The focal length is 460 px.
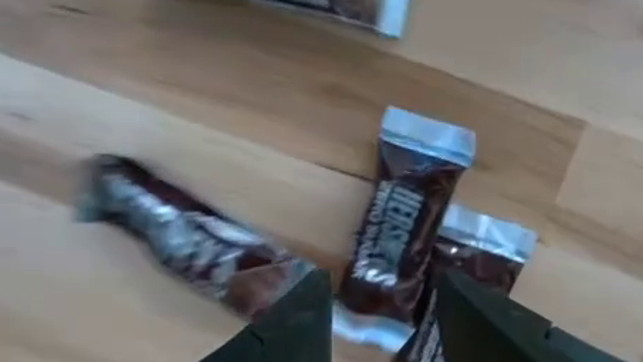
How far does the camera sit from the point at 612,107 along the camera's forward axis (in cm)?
15.0

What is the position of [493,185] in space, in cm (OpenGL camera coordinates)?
(5.9, -0.2, -15.4)

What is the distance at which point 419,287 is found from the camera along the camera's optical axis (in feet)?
0.484

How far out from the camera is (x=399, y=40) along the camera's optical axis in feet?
0.514

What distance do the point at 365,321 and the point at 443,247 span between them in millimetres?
36

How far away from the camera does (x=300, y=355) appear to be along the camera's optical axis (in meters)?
0.066

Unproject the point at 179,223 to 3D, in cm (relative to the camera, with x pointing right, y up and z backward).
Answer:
(-4.6, -1.4, -15.2)

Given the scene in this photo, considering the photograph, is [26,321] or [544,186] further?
[26,321]

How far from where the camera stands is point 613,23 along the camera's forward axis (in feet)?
0.489

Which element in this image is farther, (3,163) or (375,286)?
(3,163)

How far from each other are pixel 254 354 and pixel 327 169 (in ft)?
0.331

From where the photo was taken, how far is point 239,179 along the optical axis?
164 mm

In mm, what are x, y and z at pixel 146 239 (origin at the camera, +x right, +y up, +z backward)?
(-57, -19, -154)

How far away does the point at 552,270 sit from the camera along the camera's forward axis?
15.3 centimetres

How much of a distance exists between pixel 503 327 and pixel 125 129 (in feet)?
0.472

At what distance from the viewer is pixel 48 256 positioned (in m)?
0.172

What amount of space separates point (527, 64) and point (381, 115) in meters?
0.052

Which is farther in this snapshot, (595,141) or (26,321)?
(26,321)

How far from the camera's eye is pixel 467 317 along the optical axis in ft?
0.269

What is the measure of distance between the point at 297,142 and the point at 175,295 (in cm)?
7.1

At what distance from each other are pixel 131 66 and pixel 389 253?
11.1 centimetres
